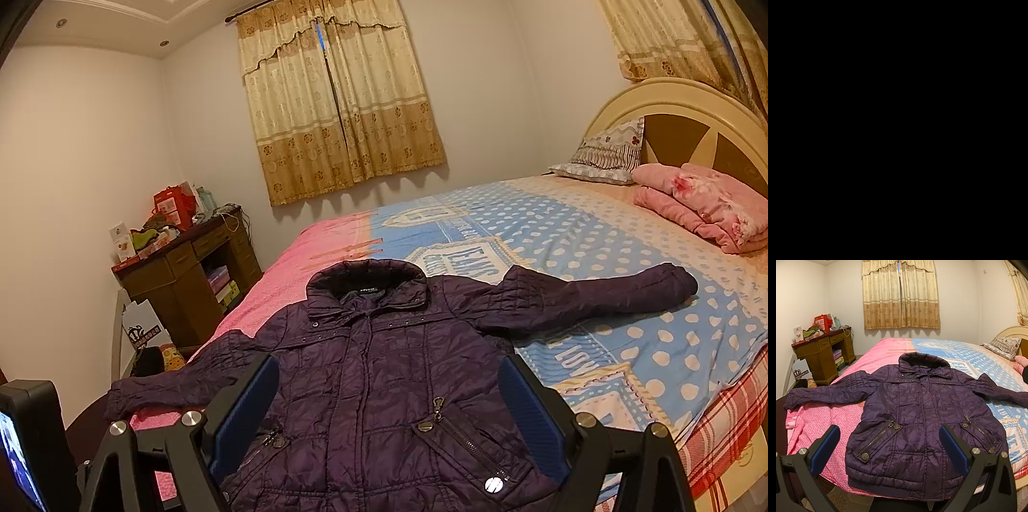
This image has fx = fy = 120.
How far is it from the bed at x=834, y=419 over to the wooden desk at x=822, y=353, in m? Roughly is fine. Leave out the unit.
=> 1.47
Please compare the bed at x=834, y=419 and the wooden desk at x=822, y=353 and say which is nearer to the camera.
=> bed
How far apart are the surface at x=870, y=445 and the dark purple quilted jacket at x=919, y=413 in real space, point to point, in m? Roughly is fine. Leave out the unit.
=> 0.16
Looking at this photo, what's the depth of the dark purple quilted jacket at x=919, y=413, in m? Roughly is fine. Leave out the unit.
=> 0.32
